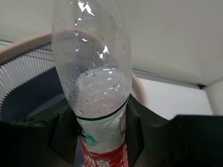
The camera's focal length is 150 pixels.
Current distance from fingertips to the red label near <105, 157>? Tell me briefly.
approx 5.7 cm
